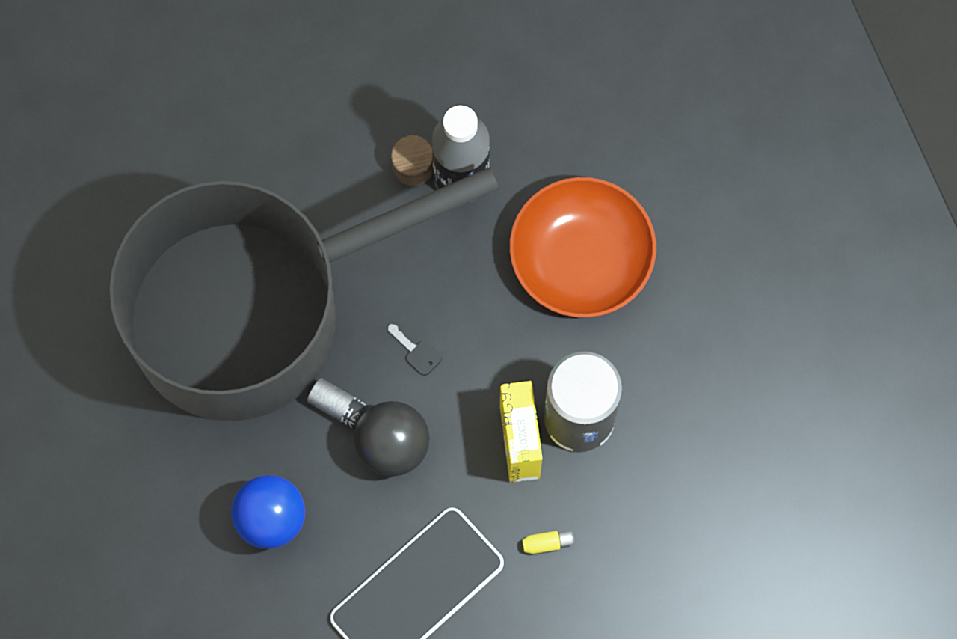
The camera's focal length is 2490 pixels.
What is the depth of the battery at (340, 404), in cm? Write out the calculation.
True span ≈ 5.2 cm
Edge pixels: (313, 389), (360, 416)
Span in the image = √((360 - 313)² + (416 - 389)²) = 54 px
Distance = focal length × true span / span in the image = 2490 × 5.2 / 54 = 239.8 cm
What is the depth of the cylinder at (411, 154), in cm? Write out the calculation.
True span ≈ 4.7 cm
Edge pixels: (410, 135), (413, 185)
Span in the image = √((413 - 410)² + (185 - 135)²) = 50 px
Distance = focal length × true span / span in the image = 2490 × 4.7 / 50 = 234.1 cm
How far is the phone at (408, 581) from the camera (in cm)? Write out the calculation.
True span ≈ 7.5 cm
Edge pixels: (389, 559), (444, 621)
Span in the image = √((444 - 389)² + (621 - 559)²) = 83 px
Distance = focal length × true span / span in the image = 2490 × 7.5 / 83 = 225.0 cm
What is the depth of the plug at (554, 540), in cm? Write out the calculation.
True span ≈ 4.6 cm
Edge pixels: (523, 546), (572, 537)
Span in the image = √((572 - 523)² + (546 - 537)²) = 50 px
Distance = focal length × true span / span in the image = 2490 × 4.6 / 50 = 229.1 cm
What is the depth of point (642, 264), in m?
2.35
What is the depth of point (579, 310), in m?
2.34
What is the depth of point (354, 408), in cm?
230.1
